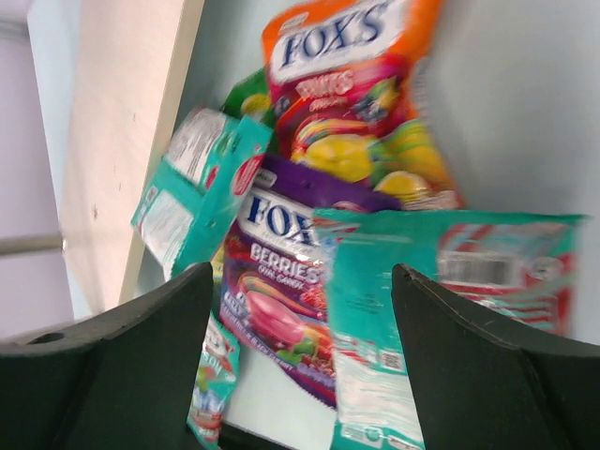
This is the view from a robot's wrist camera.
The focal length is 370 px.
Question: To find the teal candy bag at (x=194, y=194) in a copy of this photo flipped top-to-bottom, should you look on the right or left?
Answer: left

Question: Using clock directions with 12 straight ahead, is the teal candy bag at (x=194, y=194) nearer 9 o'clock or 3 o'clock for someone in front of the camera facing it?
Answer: 3 o'clock

